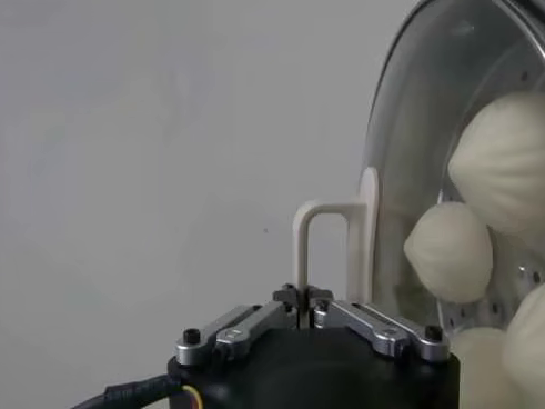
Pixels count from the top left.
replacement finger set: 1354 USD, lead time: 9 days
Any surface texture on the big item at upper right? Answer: Yes, it has shallow pleats or ridges on its surface.
Is the separation between the surface at (x=49, y=89) and the camera under 1m? Answer: yes
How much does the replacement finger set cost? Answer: It costs 1354 USD.
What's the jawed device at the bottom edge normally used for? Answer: It's used for gripping and holding objects.
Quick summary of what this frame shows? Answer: A black and silver gripper is at a white handle beside a clear curved cover, with several pale buns on the right against a plain light grey background.
